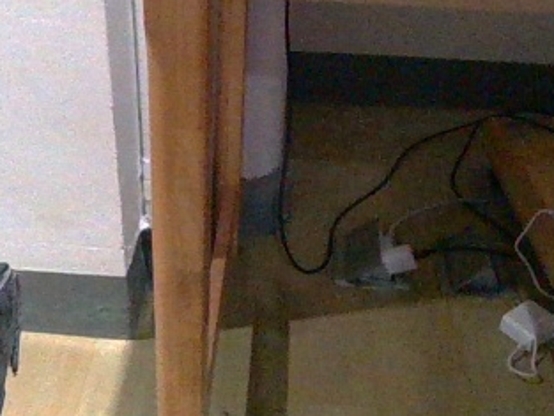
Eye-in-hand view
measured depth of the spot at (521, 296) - 109.8 cm
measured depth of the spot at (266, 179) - 106.7 cm
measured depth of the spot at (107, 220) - 84.3 cm
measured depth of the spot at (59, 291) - 91.5 cm
